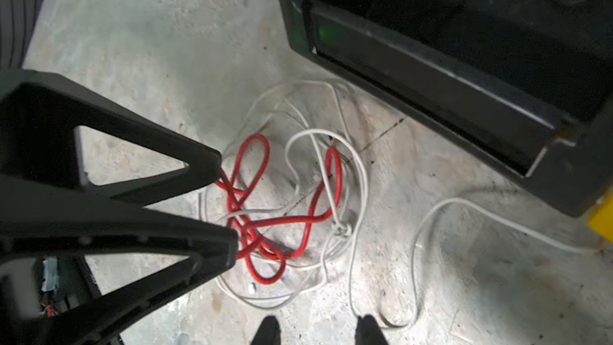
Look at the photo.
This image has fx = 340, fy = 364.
As seen in the picture, which way should the gripper move horizontally to close the gap between itself and the black plastic bin located at <403, 37>?
Answer:
right
Which vertical image direction gets the gripper out of the way of the black plastic bin located at <403, 37>?
Answer:
down
Is advancing the gripper 7 cm enough to take its fingertips past the black plastic bin located at <403, 37>? True or false?
Answer:
true
